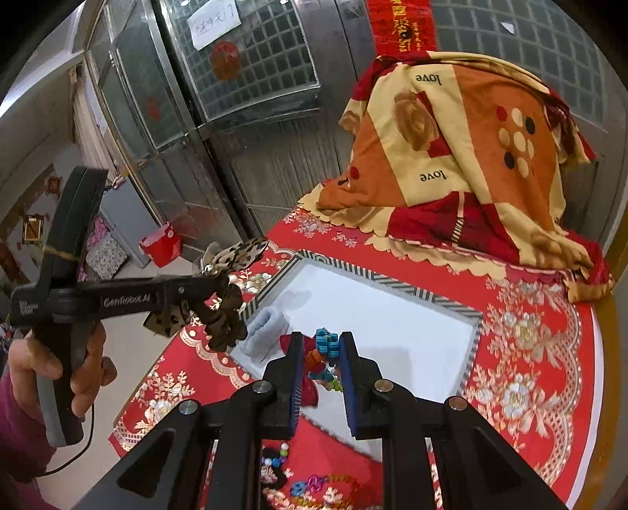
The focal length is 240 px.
In this picture, how far from the camera is the pale blue scrunchie near [265, 329]?
=> 33.0 cm.
Range to the tray near [376, 310]?
=> 36.1 cm.
Which is farther from the spot the photo was taken from, the red bow near [311, 388] or the spot at [263, 135]?
=> The spot at [263, 135].
Tell me the distance between the camera and the spot at [475, 342].
=> 25.6 cm.
Tell me how far into the scene the spot at [290, 117] sits, measured from the camera.
=> 69.5 cm.
How far is the spot at [279, 253] from where the picture was taken?
=> 51.3 cm.
